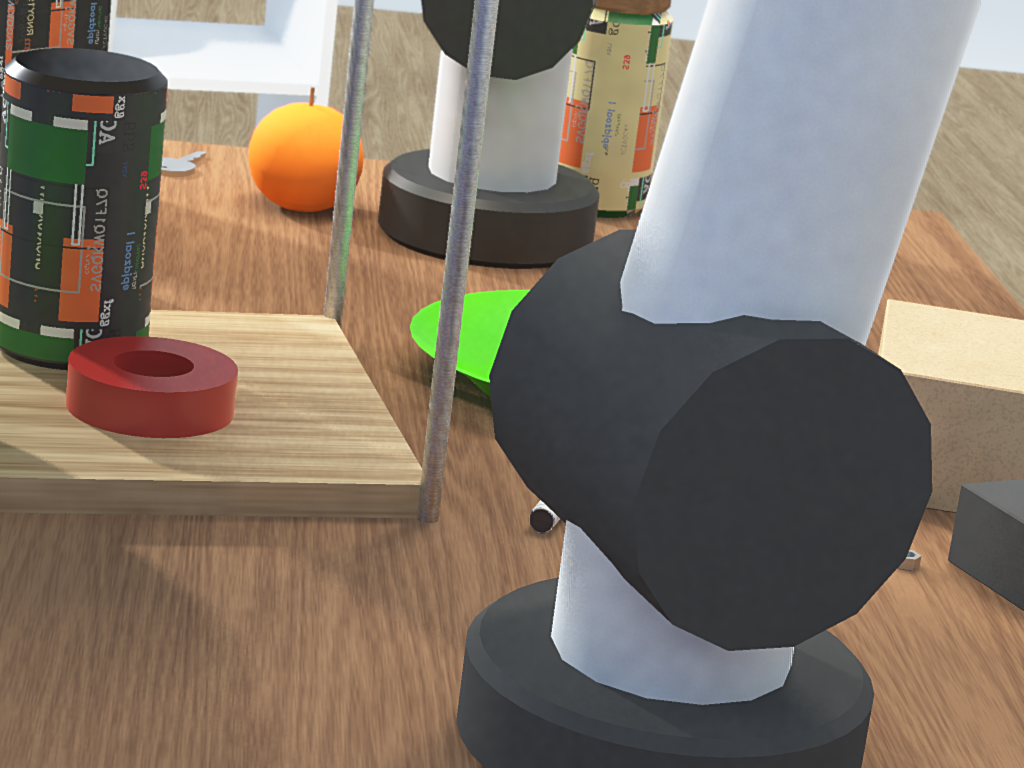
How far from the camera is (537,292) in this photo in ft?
2.780

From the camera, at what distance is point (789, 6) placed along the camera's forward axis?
2.511 ft

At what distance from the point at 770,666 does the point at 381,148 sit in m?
3.796

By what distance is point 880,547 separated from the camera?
2.638 ft

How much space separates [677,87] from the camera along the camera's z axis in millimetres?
5332

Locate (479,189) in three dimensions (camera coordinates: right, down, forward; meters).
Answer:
(-0.017, -0.100, 1.373)

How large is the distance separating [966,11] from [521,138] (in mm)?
605

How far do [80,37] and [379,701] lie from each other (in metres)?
0.469

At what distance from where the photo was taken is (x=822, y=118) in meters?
0.768

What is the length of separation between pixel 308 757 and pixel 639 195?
703 millimetres

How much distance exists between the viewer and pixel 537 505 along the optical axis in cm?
103.2

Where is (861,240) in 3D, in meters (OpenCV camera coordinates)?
(0.102, -0.042, 0.784)

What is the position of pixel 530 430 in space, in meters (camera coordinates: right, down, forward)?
(0.006, 0.014, 0.831)

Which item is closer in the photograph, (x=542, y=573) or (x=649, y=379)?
(x=649, y=379)

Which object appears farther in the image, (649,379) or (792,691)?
(792,691)

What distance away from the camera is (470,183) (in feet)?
3.230

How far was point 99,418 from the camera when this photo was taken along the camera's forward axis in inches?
41.01

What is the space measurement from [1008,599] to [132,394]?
1.131 feet

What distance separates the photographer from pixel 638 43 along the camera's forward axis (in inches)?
57.05

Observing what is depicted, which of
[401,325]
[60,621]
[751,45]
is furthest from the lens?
[401,325]

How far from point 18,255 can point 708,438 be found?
0.417 meters

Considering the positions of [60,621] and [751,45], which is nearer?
[751,45]

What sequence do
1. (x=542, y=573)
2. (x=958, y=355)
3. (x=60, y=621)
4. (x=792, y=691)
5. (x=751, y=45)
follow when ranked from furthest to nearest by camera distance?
(x=958, y=355), (x=542, y=573), (x=60, y=621), (x=792, y=691), (x=751, y=45)
